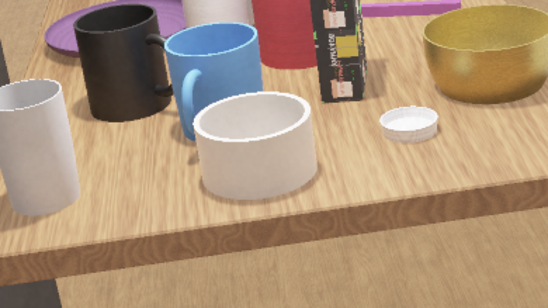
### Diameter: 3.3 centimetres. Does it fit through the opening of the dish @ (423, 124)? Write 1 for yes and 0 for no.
1

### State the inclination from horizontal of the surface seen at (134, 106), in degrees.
90

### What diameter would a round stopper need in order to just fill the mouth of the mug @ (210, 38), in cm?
8.3

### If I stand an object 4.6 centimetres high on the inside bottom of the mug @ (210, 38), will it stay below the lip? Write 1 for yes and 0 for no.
1

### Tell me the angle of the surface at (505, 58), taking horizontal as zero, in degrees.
89

